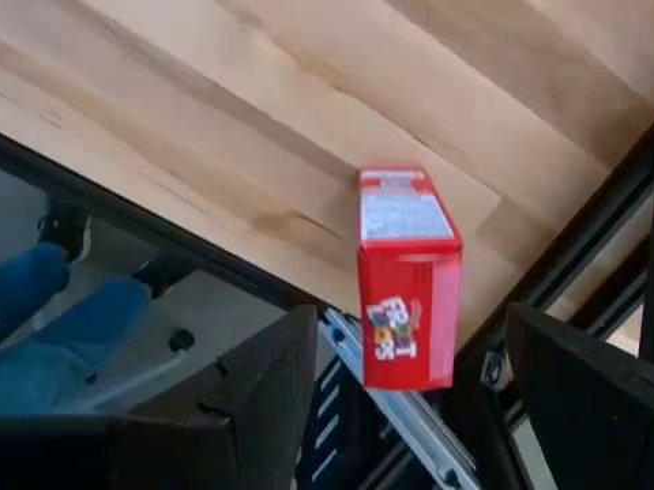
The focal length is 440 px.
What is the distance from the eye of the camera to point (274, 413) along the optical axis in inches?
2.99

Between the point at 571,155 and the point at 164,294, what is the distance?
1185 millimetres

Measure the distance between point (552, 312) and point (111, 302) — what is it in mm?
1104

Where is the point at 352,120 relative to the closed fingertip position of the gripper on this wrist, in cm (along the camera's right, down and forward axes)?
(-0.7, -9.5, 16.2)

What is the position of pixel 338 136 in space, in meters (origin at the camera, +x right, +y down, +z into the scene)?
(0.008, -0.067, 0.274)

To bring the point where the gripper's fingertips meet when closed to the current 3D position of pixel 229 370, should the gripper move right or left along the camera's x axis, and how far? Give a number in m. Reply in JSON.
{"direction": "left", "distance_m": 0.038}

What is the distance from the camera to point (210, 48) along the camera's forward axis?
259 mm

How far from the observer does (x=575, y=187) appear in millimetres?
276

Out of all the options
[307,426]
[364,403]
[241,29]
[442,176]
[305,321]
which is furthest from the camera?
[307,426]

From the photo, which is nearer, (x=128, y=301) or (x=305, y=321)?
(x=305, y=321)

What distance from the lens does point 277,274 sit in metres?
0.32

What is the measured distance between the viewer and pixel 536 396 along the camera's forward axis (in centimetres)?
8.6

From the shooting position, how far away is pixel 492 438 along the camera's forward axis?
266 millimetres

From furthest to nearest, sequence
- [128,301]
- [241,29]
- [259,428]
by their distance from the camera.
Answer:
[128,301]
[241,29]
[259,428]

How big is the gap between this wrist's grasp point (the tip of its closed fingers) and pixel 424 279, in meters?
0.07

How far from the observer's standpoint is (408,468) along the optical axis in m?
0.37

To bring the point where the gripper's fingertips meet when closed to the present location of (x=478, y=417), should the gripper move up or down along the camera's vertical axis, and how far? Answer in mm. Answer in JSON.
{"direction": "down", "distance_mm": 97}

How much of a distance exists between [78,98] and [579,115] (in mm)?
304

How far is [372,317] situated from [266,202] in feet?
0.46

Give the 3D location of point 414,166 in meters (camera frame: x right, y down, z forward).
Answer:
(0.057, -0.050, 0.278)

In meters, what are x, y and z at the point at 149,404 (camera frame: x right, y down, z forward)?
(-0.025, 0.022, 0.064)

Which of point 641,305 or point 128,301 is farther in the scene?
point 128,301

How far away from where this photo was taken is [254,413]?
2.67 inches

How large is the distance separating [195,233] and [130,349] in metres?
1.19

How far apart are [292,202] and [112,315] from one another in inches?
39.76

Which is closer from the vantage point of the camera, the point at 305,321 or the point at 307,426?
the point at 305,321

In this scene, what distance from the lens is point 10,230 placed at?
1262mm
